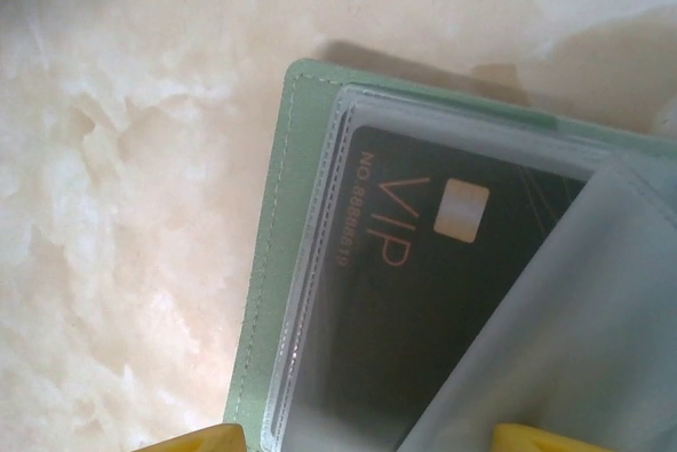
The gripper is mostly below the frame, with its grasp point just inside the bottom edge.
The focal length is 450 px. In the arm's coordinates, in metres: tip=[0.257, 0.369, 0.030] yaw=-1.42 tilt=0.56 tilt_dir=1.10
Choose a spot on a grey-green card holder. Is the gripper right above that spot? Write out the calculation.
Grey-green card holder: pixel (259, 340)
Going straight down, the gripper lands at: (388, 426)
Gap right in the image ≈ -0.037 m
Gap up in the image ≈ 0.015 m
Image right, in the arm's axes = (cos(yaw), sin(yaw)) = (cos(-1.42), sin(-1.42)) = (0.150, -0.989)
Image up, in the arm's axes = (-sin(yaw), cos(yaw)) = (0.989, 0.150)
Move = gap right * image right + gap up * image up = -0.037 * (0.150, -0.989) + 0.015 * (0.989, 0.150) = (0.009, 0.039) m
Target = tip + move = (0.257, 0.369) + (0.009, 0.039) = (0.266, 0.408) m
Length of the move = sqrt(0.009^2 + 0.039^2) = 0.040 m
Lined up (within 0.02 m)? 0.040 >= 0.02, so no
